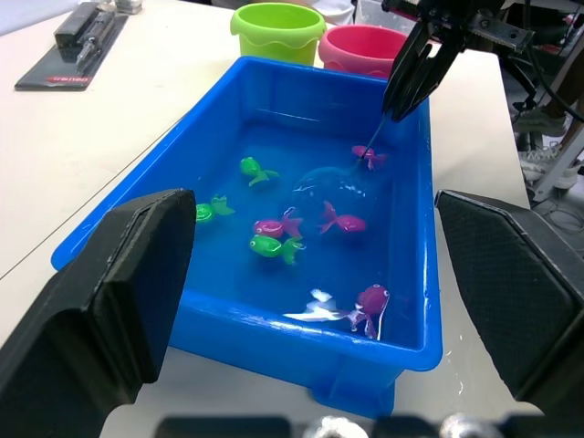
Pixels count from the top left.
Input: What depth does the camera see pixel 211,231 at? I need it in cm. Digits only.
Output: 27.2
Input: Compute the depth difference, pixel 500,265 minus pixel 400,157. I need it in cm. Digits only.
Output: -23.9
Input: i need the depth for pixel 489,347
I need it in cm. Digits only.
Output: 7.5
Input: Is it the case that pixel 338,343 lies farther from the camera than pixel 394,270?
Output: Nope
